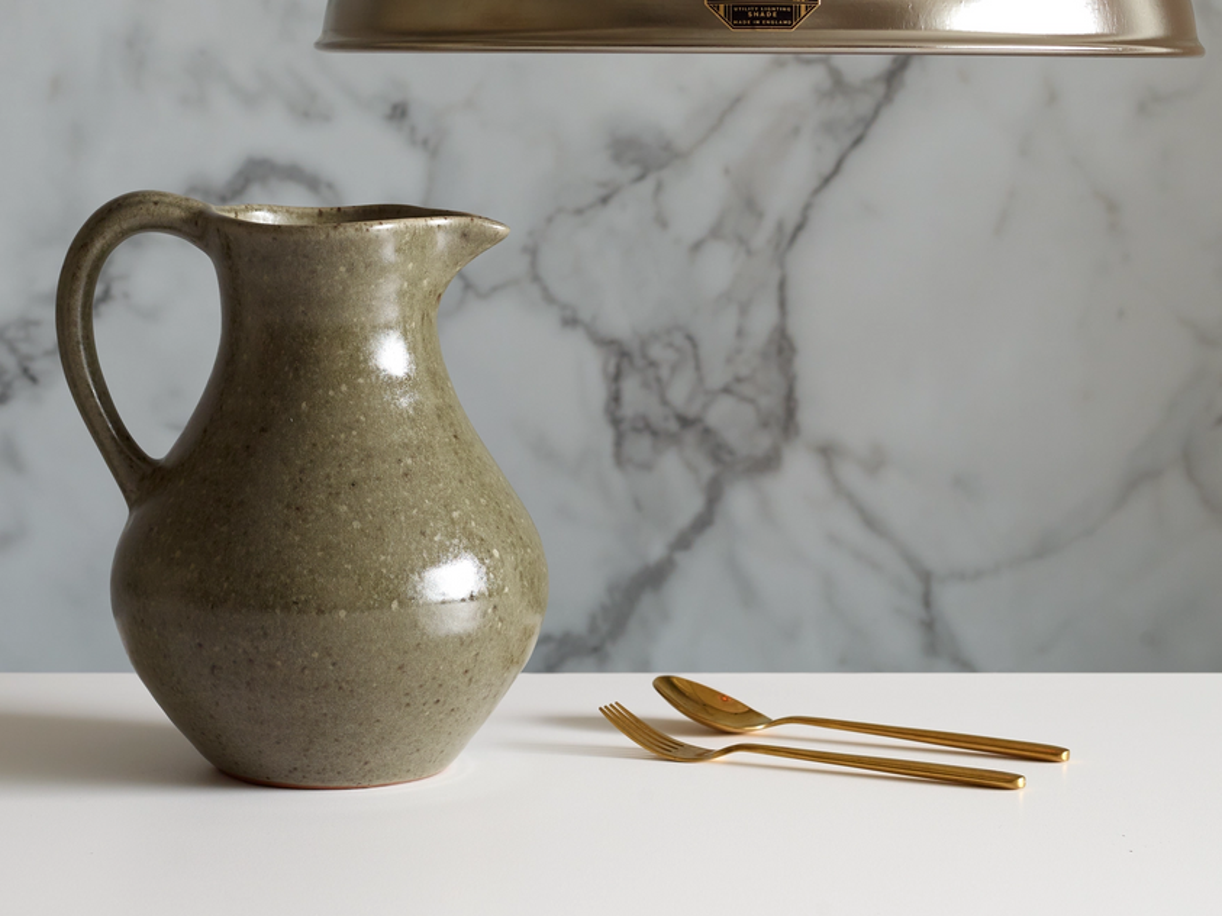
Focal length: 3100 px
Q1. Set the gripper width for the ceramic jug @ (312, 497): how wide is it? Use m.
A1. About 0.182m.

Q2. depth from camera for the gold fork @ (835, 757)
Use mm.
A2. About 1557mm.

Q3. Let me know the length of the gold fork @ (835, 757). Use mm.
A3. About 215mm.

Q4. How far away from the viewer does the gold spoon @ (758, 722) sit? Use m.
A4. About 1.597m.

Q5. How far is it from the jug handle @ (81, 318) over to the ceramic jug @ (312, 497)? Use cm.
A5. About 18.4cm.

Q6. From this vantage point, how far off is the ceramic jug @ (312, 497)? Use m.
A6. About 1.478m.

